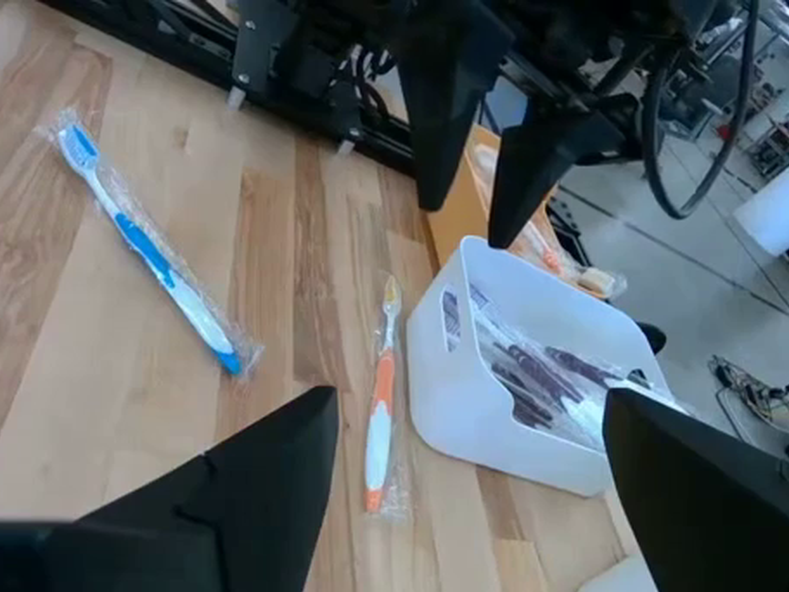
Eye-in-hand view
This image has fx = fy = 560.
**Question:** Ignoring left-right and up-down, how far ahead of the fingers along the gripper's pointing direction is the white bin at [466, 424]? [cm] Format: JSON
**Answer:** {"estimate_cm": 20.6}

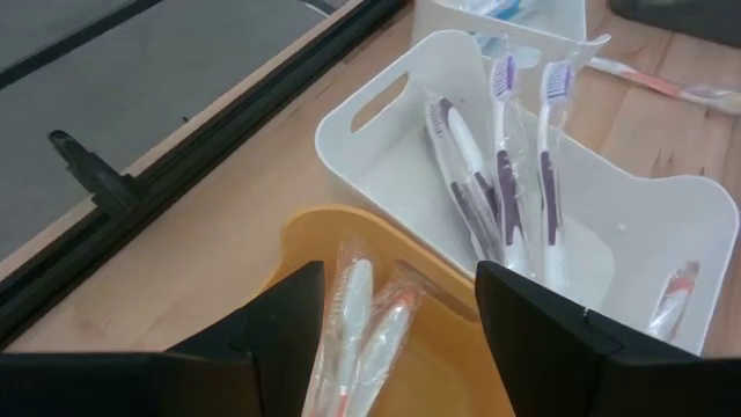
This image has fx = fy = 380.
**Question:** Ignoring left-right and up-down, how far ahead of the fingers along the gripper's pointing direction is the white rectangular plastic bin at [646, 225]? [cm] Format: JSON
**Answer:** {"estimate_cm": 12.0}

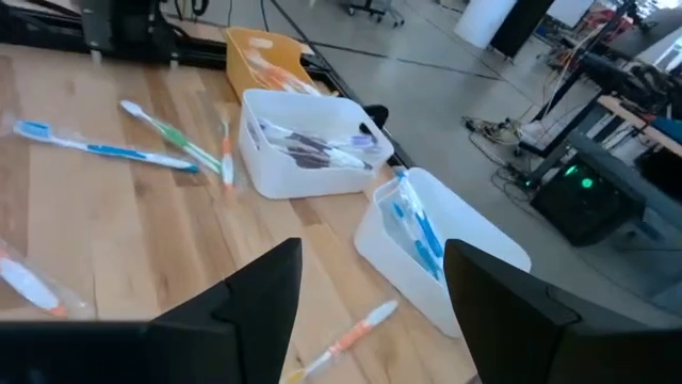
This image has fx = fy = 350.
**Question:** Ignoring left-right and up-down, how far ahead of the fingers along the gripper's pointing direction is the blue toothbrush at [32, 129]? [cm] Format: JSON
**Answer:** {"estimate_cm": 27.2}

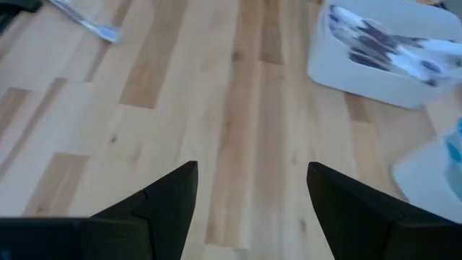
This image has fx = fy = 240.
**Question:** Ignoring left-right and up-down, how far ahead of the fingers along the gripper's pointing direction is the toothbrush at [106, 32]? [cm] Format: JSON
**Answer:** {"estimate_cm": 27.2}

